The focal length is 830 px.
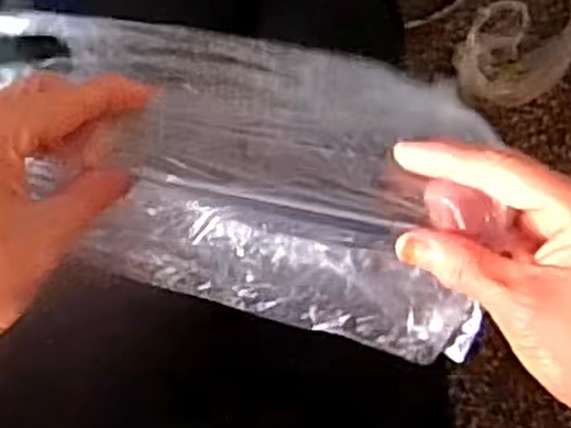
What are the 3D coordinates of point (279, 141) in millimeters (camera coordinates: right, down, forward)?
(-3, -34, 385)

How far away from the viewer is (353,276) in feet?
1.28

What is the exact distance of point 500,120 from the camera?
3.637 ft

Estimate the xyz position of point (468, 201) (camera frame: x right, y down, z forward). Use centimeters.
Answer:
(8.0, -0.6, 38.0)

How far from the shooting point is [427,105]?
414mm

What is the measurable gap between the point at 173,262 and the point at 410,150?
121 millimetres

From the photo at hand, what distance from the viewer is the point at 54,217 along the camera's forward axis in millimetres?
330

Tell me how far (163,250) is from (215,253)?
0.081 ft

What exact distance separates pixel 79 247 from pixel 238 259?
7.5cm

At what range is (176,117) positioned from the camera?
1.229ft

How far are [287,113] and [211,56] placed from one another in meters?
0.05

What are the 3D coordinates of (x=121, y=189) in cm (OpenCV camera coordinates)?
(-7.3, -1.1, 36.0)

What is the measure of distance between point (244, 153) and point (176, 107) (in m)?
0.04

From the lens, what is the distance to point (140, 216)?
1.249 ft

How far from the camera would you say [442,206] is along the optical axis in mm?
376

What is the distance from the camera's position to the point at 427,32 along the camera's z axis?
1080 millimetres

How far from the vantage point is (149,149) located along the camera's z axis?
1.192 feet
